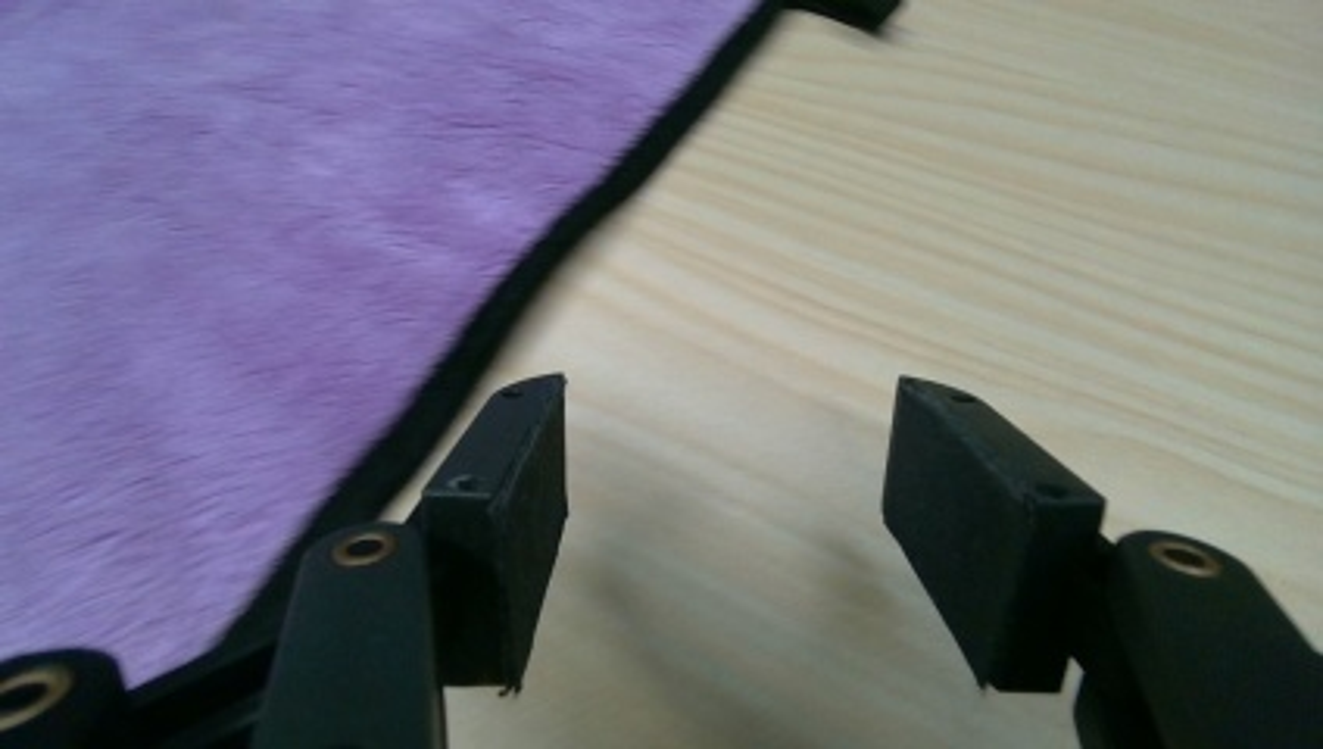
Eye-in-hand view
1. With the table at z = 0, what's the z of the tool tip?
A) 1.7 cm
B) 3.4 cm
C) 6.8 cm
A
